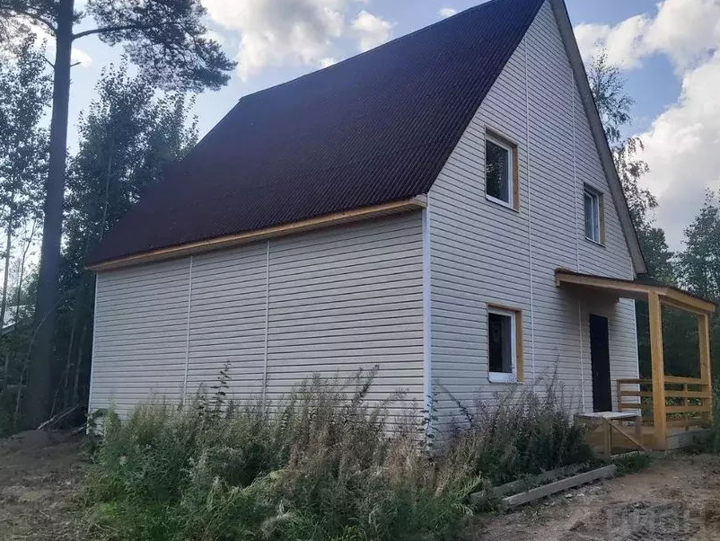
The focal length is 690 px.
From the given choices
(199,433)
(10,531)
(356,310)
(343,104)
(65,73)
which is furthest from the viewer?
(65,73)

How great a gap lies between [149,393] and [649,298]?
29.5ft

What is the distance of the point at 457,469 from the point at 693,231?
90.8ft

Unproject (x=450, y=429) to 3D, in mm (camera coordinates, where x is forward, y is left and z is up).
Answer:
(9289, -1214, -2135)

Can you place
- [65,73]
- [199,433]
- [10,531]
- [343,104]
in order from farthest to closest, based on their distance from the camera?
[65,73]
[343,104]
[199,433]
[10,531]

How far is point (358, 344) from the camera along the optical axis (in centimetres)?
970

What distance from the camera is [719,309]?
2676 cm

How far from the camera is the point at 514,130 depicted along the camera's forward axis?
38.8 feet

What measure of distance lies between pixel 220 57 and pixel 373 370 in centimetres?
1198

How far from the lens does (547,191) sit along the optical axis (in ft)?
41.4

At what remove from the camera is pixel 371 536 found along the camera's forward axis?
5.80 meters

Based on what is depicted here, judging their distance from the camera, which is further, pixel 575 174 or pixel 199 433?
pixel 575 174

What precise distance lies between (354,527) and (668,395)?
800cm

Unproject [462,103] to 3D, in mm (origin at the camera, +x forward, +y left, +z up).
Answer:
(10570, -1574, 2553)

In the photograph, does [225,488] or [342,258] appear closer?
[225,488]

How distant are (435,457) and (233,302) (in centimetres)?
448

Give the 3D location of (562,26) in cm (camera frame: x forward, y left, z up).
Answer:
(1358, -398, 479)

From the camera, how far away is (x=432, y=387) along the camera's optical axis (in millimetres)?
9002

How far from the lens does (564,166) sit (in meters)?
13.4

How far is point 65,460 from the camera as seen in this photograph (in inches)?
455

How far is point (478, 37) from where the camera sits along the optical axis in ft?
41.0

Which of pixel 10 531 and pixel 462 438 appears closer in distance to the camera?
pixel 10 531

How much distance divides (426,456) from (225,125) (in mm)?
11014
